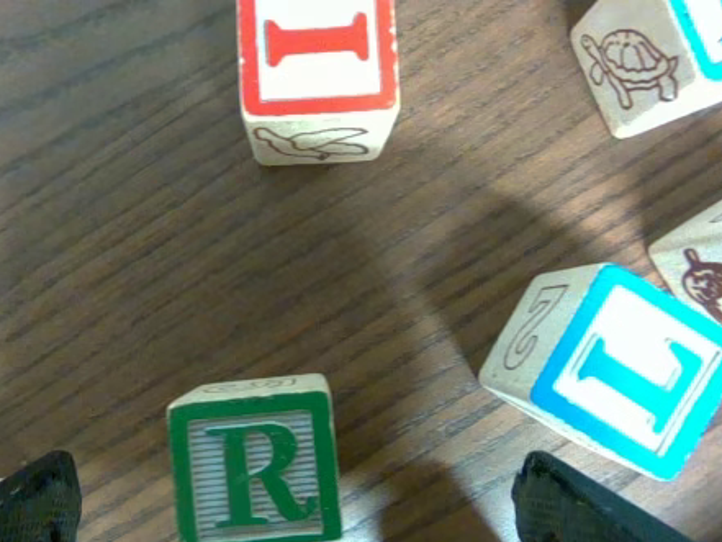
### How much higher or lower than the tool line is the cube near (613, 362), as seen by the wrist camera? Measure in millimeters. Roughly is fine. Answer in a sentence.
It's 20 mm up.

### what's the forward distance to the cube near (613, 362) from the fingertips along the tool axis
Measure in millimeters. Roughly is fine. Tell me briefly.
Around 9 mm to go.

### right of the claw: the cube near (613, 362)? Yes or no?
Yes

